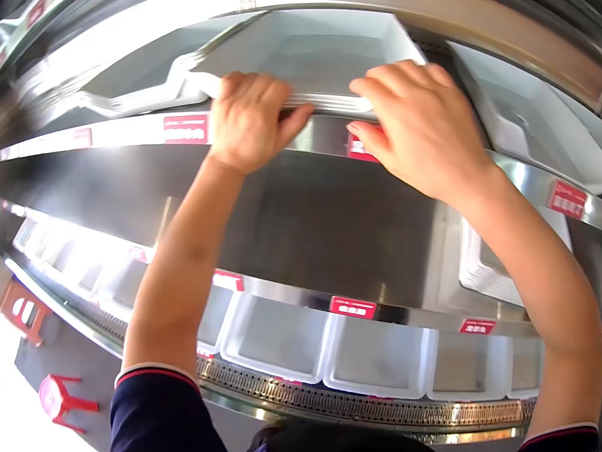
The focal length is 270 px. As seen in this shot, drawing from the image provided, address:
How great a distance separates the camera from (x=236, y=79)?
0.802ft

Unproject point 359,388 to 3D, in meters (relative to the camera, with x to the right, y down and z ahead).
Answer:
(0.159, 0.432, 0.613)

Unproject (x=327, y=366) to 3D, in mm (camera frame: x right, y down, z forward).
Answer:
(69, 362, 626)

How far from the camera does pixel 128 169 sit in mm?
2229

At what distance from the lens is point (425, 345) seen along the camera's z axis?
0.649 m

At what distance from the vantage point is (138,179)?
2389 millimetres

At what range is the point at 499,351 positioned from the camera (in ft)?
1.945

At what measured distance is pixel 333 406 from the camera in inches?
25.55

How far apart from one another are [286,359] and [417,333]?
1.334ft

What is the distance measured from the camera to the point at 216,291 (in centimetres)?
77.5

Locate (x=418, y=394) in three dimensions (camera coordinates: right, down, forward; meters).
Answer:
(0.319, 0.450, 0.571)

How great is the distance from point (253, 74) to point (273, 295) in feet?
1.290

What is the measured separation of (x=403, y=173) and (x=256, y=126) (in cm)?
15.0

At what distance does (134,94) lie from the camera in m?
0.319

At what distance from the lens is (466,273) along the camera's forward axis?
408 mm

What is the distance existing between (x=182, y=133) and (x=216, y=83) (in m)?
0.113
